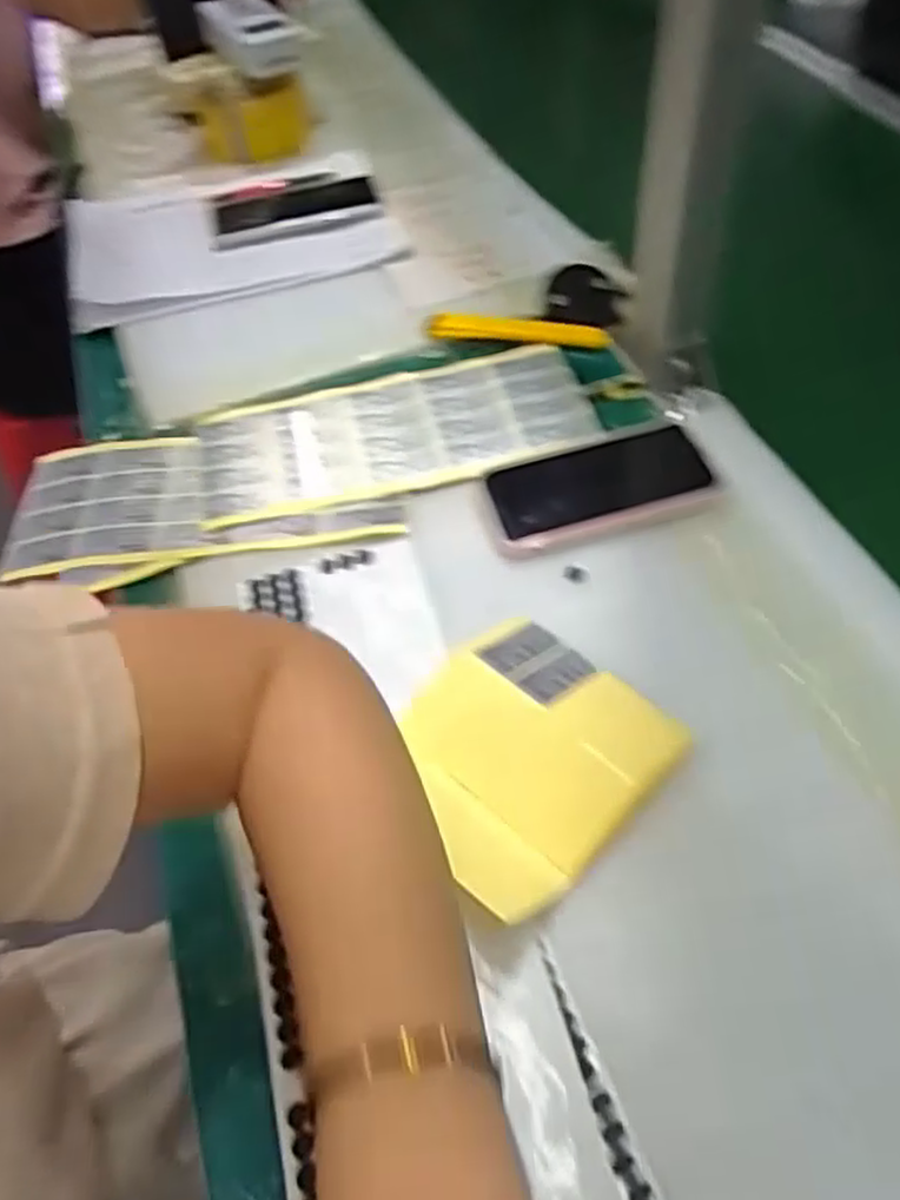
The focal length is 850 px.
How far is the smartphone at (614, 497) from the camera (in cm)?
54.6
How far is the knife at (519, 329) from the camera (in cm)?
66.1
